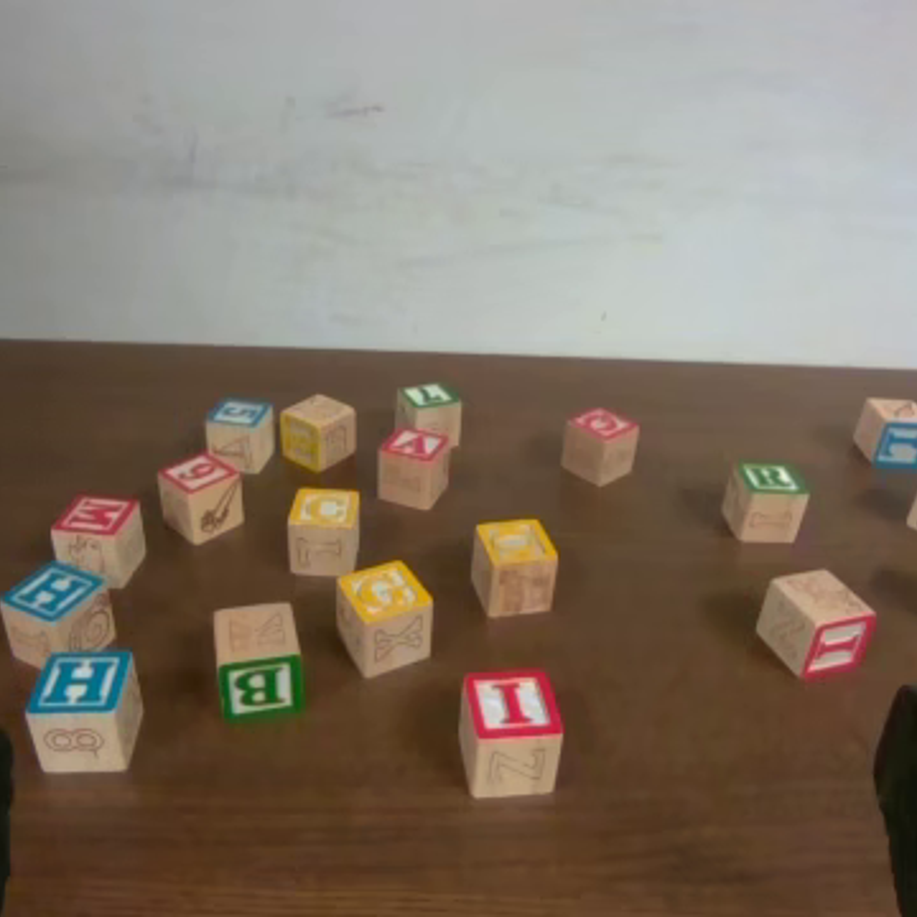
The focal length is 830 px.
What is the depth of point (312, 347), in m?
0.629
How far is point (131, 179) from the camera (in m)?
0.563
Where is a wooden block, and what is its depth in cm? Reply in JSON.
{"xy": [816, 622], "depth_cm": 33.1}
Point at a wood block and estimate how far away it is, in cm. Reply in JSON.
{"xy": [385, 607], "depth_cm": 32.9}
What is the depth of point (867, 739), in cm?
31.8
